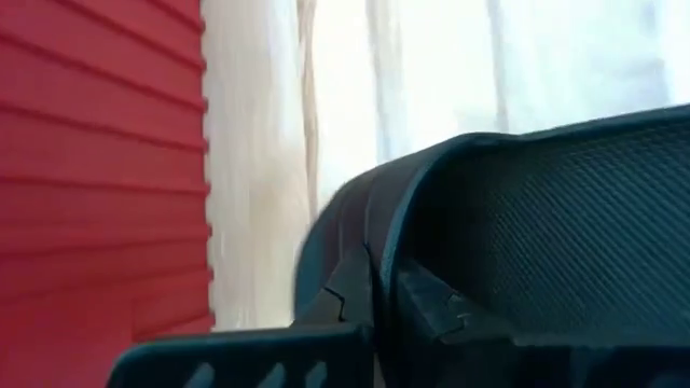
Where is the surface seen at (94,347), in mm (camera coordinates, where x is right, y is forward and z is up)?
(-125, 170, -74)

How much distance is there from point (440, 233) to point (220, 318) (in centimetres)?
17.4

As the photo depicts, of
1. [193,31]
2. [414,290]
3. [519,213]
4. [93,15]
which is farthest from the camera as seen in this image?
[193,31]

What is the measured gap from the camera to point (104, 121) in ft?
0.597

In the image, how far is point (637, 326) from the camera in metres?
0.130

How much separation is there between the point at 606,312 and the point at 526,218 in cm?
4.5

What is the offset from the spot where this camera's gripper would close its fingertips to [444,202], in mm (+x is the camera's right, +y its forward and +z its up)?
(31, 38, 17)

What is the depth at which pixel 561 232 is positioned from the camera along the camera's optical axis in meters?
0.138

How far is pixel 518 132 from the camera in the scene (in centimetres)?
17.8

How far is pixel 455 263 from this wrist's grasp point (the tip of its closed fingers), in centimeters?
5.4

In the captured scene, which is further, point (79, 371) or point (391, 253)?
point (79, 371)

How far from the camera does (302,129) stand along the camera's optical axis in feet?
0.744

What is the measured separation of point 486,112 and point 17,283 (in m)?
0.230

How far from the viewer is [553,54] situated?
0.566ft

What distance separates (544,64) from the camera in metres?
0.174

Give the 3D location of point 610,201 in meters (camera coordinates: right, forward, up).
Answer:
(0.101, 0.133, -0.001)

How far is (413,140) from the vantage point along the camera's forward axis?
19.9 cm

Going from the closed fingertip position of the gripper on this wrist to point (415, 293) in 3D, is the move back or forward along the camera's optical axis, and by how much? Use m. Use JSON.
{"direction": "back", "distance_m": 0.036}

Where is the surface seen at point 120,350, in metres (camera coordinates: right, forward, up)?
(-0.120, 0.182, -0.081)

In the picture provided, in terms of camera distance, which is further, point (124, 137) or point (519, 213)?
point (124, 137)

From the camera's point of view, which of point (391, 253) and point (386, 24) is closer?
point (391, 253)

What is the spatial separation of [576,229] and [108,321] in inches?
8.77

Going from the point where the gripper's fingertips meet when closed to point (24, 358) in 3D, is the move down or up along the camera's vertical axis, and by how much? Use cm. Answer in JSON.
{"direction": "down", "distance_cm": 4.8}

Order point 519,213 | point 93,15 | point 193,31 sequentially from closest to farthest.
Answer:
point 519,213, point 93,15, point 193,31

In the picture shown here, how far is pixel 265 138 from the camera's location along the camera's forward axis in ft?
0.778

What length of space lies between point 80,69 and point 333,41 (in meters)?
0.138

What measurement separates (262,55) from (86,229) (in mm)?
151
